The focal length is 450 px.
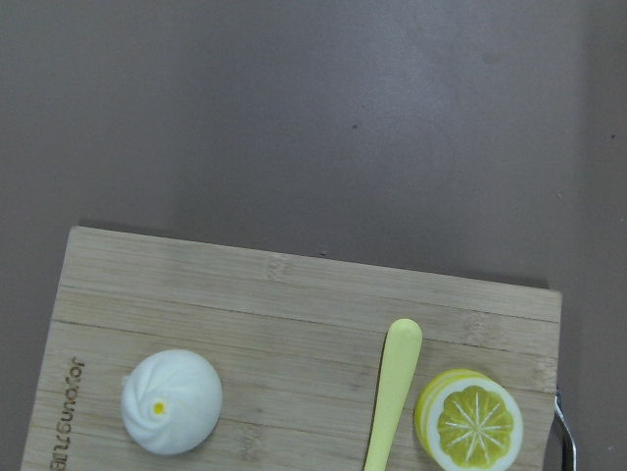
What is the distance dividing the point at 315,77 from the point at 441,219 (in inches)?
5.47

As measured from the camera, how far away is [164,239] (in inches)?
12.01

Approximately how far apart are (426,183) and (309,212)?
86mm

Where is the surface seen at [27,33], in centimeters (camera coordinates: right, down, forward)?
(-21.8, -15.2, 34.3)

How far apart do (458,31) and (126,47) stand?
0.250 meters

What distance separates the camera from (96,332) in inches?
11.68

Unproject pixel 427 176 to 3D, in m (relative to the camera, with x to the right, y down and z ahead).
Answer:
(0.081, -0.041, 0.324)

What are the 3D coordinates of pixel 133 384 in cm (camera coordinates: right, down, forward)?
(-10.6, 8.8, 26.5)

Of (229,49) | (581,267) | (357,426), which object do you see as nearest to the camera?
(357,426)

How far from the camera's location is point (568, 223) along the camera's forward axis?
1.043ft

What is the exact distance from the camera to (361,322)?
0.294m

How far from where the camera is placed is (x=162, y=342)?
295 millimetres

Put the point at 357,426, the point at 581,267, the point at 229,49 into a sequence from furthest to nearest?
the point at 229,49 > the point at 581,267 > the point at 357,426

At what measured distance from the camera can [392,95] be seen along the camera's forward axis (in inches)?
13.12

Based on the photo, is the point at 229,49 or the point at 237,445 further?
the point at 229,49

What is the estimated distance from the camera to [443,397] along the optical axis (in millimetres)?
271

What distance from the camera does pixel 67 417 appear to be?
29.0 cm

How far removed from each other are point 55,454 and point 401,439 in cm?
21.9

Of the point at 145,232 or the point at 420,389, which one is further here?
the point at 145,232

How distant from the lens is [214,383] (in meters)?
0.274

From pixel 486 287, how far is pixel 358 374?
0.101m

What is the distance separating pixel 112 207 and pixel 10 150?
89mm
